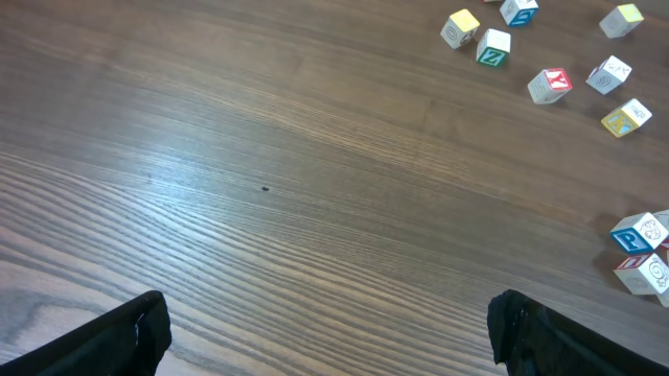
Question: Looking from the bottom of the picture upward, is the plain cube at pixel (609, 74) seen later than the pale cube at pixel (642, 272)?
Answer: yes

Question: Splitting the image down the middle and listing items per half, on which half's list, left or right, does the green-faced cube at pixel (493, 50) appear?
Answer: right

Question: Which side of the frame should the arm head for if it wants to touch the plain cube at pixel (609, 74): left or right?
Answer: right

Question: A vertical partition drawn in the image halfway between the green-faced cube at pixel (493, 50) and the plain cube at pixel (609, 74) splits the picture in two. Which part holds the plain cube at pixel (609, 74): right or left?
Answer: right

